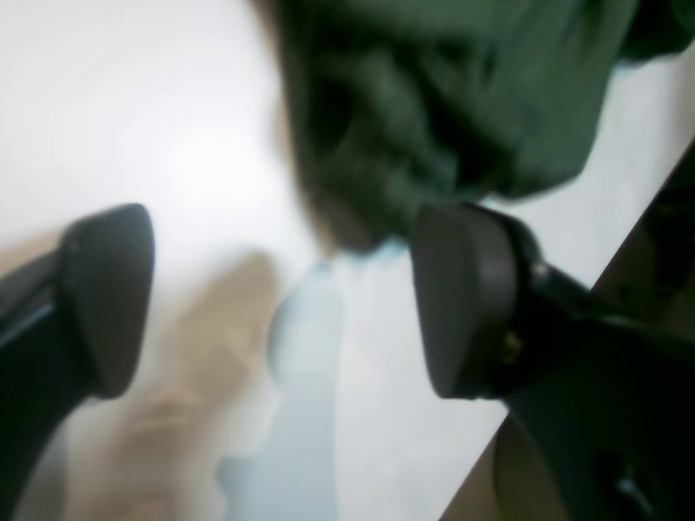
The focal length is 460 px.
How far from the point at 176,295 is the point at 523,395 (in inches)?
3.77

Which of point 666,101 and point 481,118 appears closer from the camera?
point 481,118

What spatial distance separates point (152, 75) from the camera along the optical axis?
12.7cm

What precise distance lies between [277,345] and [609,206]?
228 millimetres

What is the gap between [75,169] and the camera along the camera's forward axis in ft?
0.38

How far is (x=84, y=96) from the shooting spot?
11.6cm

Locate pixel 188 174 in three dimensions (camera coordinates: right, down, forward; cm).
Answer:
(-4.8, -2.6, 13.5)

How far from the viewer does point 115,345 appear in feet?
0.28

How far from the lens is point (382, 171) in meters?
0.15

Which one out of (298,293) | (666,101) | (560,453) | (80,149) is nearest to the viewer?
(560,453)

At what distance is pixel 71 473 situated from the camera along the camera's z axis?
4.53 inches

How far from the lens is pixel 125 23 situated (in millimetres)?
122

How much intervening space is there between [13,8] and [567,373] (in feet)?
0.48

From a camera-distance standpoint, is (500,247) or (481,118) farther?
(481,118)

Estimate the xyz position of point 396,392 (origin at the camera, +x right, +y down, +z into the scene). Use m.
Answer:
(0.019, 0.053, 0.188)

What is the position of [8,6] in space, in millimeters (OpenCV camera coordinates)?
(-85, -64, 104)

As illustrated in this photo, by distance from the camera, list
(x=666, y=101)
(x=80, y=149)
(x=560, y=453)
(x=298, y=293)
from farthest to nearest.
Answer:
(x=666, y=101), (x=298, y=293), (x=80, y=149), (x=560, y=453)

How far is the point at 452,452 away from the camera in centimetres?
20.8

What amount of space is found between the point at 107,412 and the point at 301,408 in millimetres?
65

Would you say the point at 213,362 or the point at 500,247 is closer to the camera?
the point at 500,247

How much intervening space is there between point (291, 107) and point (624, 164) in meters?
0.23

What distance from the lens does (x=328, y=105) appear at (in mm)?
154

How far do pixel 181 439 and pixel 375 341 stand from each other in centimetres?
8.0
